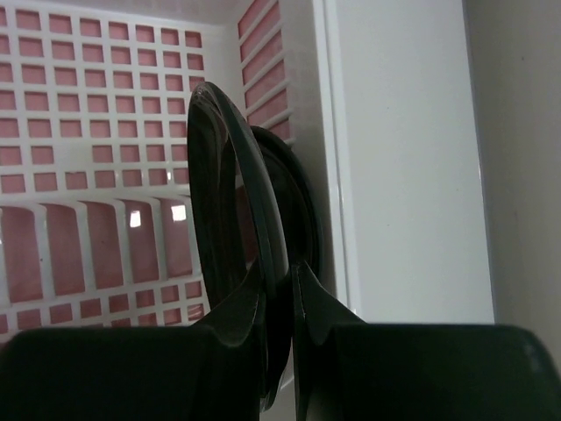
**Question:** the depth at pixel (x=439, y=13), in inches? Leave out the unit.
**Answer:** 18.0

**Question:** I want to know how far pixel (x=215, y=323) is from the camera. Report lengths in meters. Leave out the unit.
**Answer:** 0.081

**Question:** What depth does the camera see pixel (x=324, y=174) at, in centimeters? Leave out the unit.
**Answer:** 20.6

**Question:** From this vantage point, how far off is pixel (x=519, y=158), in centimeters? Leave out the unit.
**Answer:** 49.3

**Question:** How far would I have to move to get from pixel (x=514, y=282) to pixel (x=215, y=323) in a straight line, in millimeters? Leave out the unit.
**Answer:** 580

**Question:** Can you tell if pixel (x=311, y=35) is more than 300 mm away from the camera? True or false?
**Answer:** False

